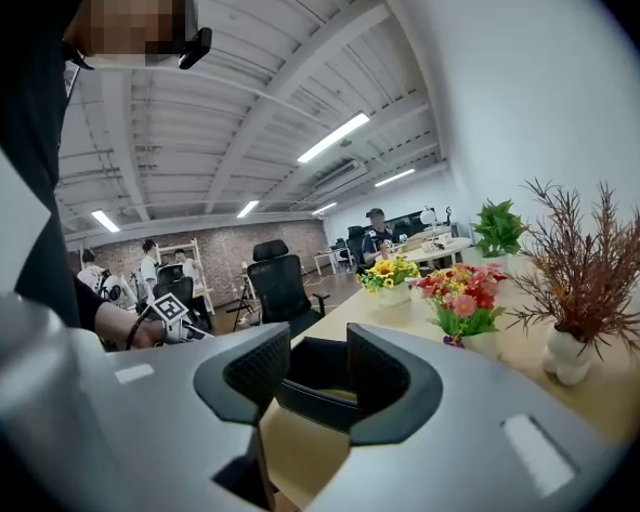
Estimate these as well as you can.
Operator: What's the as-the-crow-flies distance from the container located at column 316, row 372 to point column 363, row 132? Tell me briefly.
Robot: Just about 331 centimetres.
Operator: What depth would a depth sensor at the camera report for the container located at column 316, row 372? Answer in a sentence.
Robot: Its depth is about 33 centimetres.
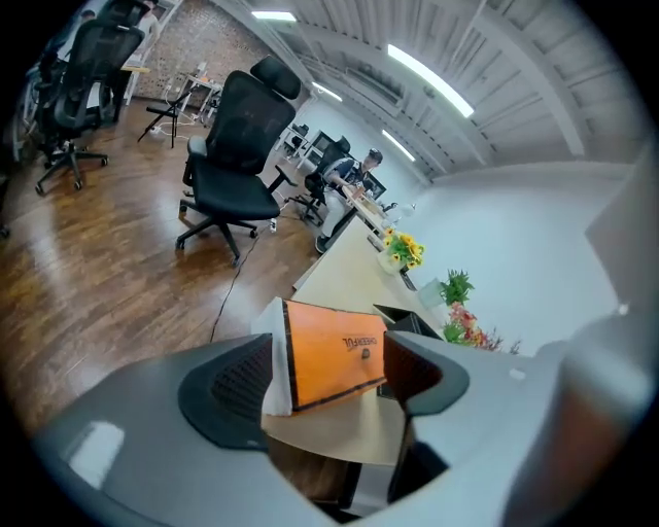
Operator: What's the as-the-crow-flies distance from point column 377, row 324 to point column 269, row 175? Tell me briefly.
Robot: Just about 297 centimetres.
Operator: What depth would a depth sensor at the camera report for the tissue pack located at column 335, row 345? Answer in a sentence.
Robot: Its depth is about 12 centimetres.
